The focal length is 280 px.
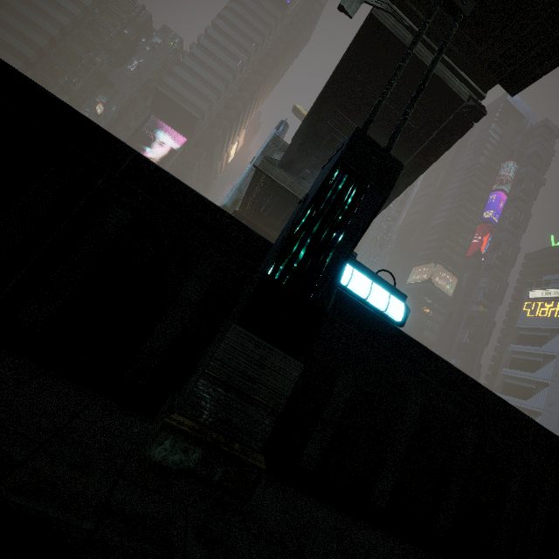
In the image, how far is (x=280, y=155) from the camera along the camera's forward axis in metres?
12.6

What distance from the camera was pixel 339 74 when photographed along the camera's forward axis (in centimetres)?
980

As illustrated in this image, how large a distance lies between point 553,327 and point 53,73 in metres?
111

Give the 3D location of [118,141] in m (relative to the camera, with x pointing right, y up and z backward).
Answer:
(-1.55, 1.33, -2.68)

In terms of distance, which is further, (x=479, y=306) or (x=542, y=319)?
(x=479, y=306)

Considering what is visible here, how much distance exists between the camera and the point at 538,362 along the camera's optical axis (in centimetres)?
5872

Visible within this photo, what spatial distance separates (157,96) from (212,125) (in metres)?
12.0

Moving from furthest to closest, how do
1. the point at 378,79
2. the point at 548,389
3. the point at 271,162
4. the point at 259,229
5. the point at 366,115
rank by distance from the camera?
the point at 548,389 > the point at 259,229 > the point at 271,162 > the point at 366,115 > the point at 378,79

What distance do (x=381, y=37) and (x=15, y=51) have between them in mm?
69426

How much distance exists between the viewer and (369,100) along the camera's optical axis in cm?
1006

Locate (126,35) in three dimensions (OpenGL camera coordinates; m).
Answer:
(-30.71, 48.91, -56.00)

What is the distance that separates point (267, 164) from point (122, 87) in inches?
2423

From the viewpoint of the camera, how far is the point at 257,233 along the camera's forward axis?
299 cm

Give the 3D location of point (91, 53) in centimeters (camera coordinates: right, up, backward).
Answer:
(-3493, 4191, -5188)

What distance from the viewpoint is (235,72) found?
5769 centimetres

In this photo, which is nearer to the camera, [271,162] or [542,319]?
[271,162]

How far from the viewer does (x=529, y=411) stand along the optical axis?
5528cm

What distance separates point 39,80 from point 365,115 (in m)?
68.9

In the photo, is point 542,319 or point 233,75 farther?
point 542,319

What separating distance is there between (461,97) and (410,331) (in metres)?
70.7

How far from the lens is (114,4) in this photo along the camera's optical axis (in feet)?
185

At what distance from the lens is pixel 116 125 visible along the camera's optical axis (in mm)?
56500

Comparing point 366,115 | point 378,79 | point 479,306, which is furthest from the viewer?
point 479,306
